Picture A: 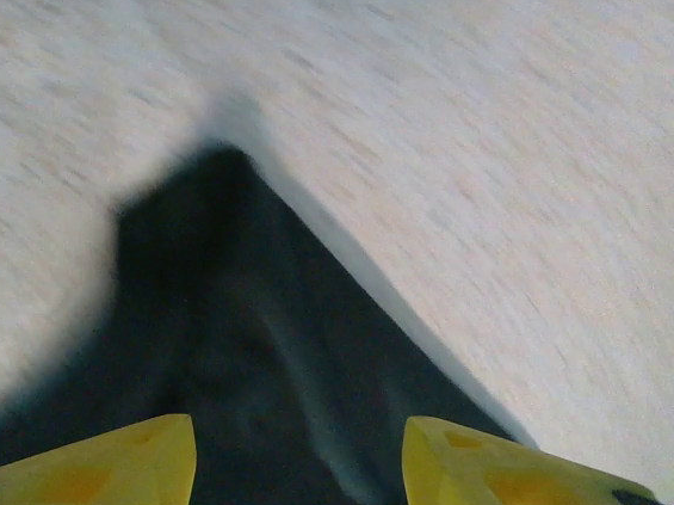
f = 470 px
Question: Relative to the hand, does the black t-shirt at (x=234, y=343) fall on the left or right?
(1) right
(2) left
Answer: 2

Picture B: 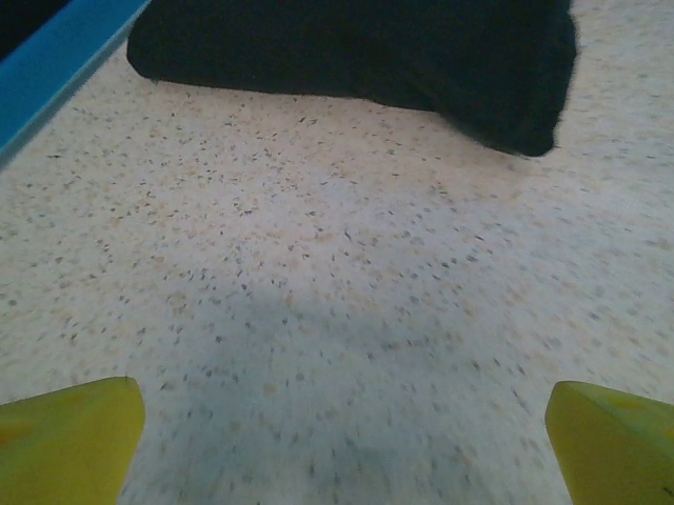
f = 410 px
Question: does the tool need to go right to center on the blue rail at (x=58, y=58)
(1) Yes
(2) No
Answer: 2

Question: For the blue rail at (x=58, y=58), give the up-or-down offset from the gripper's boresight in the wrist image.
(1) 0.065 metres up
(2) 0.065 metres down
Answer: 1

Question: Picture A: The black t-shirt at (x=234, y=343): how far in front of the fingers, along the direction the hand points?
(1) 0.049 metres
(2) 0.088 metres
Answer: 2

